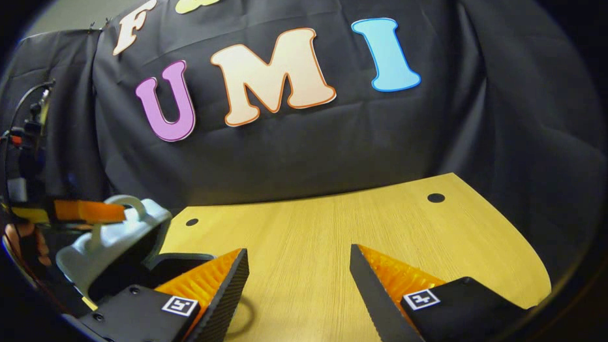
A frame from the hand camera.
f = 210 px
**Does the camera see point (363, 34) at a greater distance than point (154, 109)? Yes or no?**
no

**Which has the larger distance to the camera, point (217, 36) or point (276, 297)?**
point (217, 36)

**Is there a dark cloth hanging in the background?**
Yes, there is.

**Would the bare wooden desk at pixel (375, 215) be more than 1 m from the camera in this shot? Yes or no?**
no

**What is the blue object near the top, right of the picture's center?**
It is a blue cutout of the letter I.

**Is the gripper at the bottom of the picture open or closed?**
It is open.

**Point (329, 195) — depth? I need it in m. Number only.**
0.723

